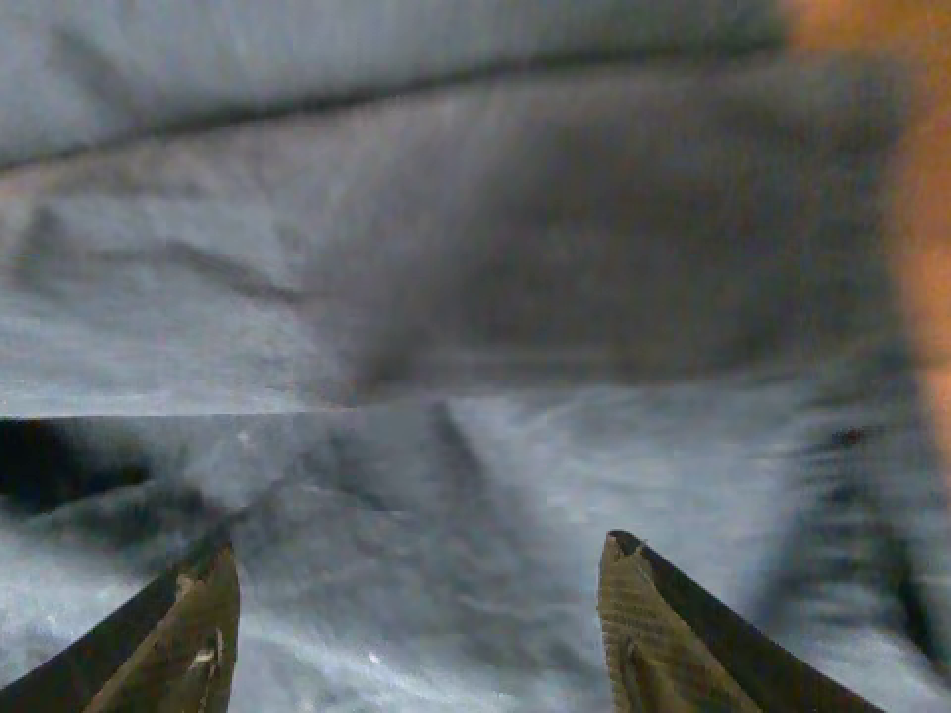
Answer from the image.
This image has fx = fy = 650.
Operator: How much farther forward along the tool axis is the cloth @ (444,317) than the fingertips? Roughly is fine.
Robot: ~8 cm
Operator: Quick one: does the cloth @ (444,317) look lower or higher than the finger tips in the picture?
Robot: higher
